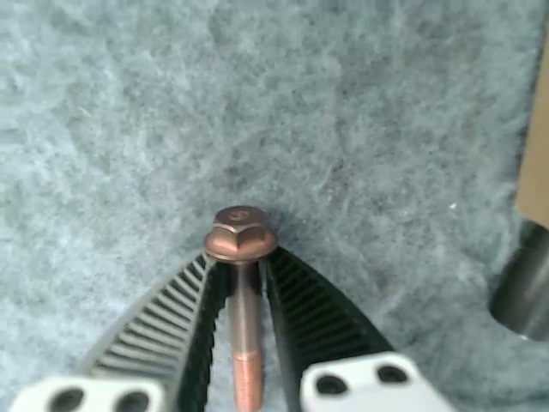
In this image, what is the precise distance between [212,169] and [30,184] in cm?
5.3

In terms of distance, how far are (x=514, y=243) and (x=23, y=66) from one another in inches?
5.93

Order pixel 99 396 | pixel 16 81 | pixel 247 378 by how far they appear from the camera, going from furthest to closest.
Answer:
pixel 247 378 → pixel 16 81 → pixel 99 396

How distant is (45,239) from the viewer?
0.389ft

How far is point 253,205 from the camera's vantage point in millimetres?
116

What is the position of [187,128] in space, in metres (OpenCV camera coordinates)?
(-0.024, -0.022, 0.109)

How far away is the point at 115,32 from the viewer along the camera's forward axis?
101 millimetres

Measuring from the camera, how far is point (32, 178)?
11.3 centimetres

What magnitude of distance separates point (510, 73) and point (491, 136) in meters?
0.017

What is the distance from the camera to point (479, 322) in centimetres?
13.0

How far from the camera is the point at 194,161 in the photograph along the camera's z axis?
112mm

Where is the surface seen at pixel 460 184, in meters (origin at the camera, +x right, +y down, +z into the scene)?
(0.056, -0.007, 0.115)

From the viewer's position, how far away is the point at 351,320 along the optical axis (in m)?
0.090

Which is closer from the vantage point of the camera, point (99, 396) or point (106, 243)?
point (99, 396)

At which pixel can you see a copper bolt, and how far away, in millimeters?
(244,325), 117 millimeters

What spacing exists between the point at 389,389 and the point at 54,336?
0.363 ft

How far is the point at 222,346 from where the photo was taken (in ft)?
0.430

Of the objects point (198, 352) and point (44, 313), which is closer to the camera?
point (198, 352)
